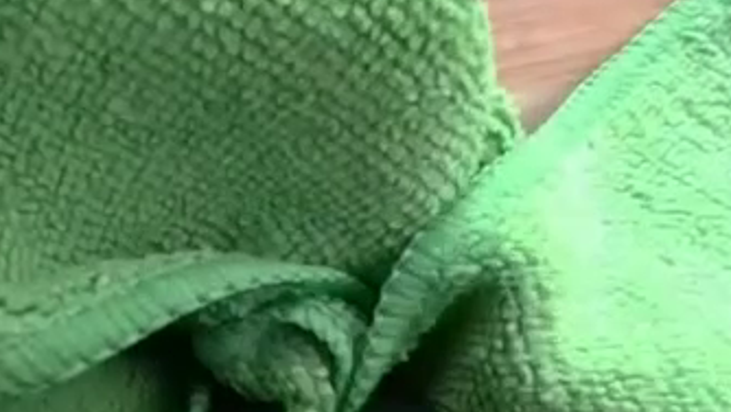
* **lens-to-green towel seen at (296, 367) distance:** 9.5 cm.
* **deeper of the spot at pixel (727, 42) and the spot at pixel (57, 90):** The spot at pixel (727, 42).
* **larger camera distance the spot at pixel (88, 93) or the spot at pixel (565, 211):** The spot at pixel (565, 211).
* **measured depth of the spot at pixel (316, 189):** 10.4 cm.
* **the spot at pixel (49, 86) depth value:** 9.0 cm.
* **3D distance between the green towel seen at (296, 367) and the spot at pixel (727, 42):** 9.2 cm.
